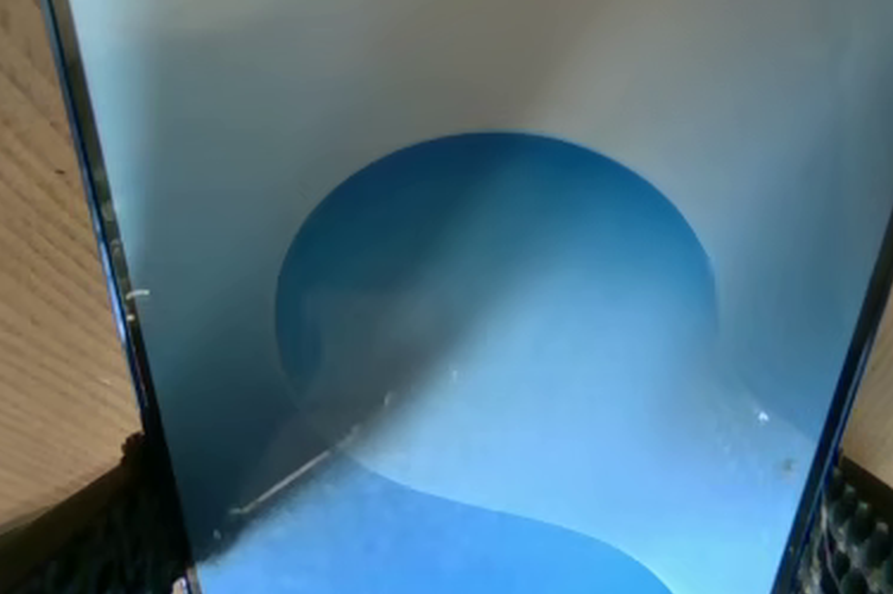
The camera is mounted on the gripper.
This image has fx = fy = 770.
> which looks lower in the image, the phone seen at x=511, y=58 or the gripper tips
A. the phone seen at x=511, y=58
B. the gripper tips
B. the gripper tips
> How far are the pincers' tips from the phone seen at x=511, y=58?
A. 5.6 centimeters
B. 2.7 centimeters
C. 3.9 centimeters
A. 5.6 centimeters
